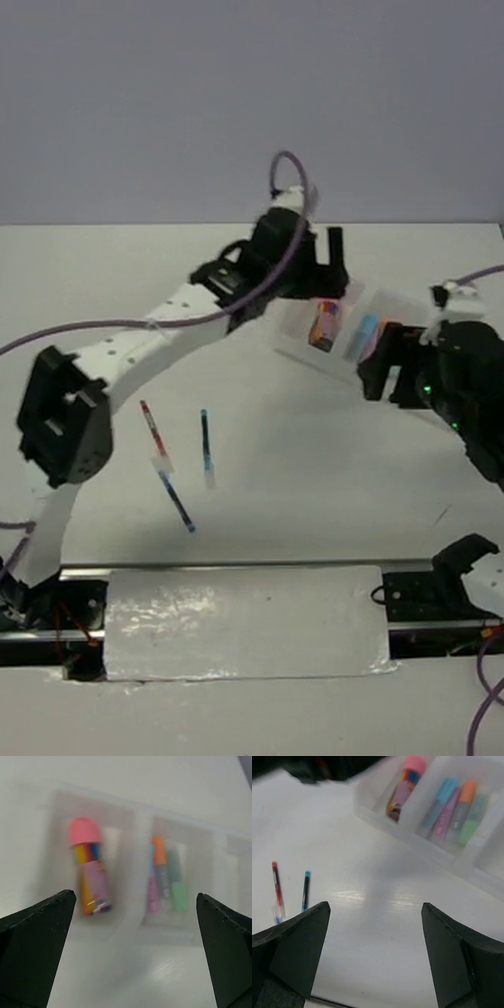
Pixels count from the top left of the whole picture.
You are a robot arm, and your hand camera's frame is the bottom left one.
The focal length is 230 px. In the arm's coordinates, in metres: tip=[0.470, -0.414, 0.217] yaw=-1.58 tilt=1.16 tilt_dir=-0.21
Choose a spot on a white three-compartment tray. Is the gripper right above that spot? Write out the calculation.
White three-compartment tray: pixel (139, 826)
Going straight down, the gripper lands at: (91, 909)
Error right in the picture: about 0.047 m
Error up in the picture: about 0.102 m
Picture right, in the arm's axes = (cos(yaw), sin(yaw)) = (cos(-1.58), sin(-1.58)) = (-0.009, -1.000)
Picture up, in the arm's axes = (-sin(yaw), cos(yaw)) = (1.000, -0.009)
Move = error right * picture right + error up * picture up = 0.047 * (-0.009, -1.000) + 0.102 * (1.000, -0.009) = (0.102, -0.048) m
Target = tip + move = (0.470, -0.414) + (0.102, -0.048) = (0.572, -0.462) m
Distance to move = sqrt(0.102^2 + (-0.048)^2) = 0.113 m
Lined up (within 0.02 m)? 0.113 >= 0.02, so no
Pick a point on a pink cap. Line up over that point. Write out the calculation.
Pink cap: pixel (85, 831)
Going straight down, the gripper lands at: (91, 909)
Error right in the picture: about -0.014 m
Error up in the picture: about 0.101 m
Picture right, in the arm's axes = (cos(yaw), sin(yaw)) = (cos(-1.58), sin(-1.58)) = (-0.009, -1.000)
Picture up, in the arm's axes = (-sin(yaw), cos(yaw)) = (1.000, -0.009)
Move = error right * picture right + error up * picture up = -0.014 * (-0.009, -1.000) + 0.101 * (1.000, -0.009) = (0.101, 0.013) m
Target = tip + move = (0.470, -0.414) + (0.101, 0.013) = (0.571, -0.401) m
Distance to move = sqrt(0.101^2 + 0.013^2) = 0.102 m
Lined up before the move (within 0.02 m)? 0.102 >= 0.02, so no
